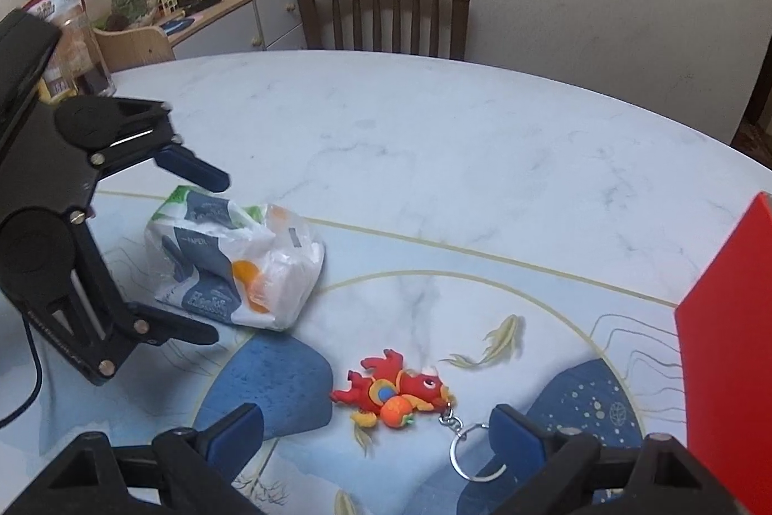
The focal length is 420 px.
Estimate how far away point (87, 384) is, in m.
0.217
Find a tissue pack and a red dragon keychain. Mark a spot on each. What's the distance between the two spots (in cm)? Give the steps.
Tissue pack: pixel (236, 266), depth ≈ 20.7 cm
Red dragon keychain: pixel (395, 391), depth ≈ 19.4 cm
Offset across the image ≈ 10.3 cm
Depth offset = 20.7 − 19.4 = 1.3 cm
Total distance = √(offset across the image² + depth offset²) = √(10.3² + 1.3²) = 10.4 cm
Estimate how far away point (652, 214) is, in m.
0.269
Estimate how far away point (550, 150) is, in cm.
31.4
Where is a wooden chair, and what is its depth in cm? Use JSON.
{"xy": [381, 9], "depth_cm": 87.3}
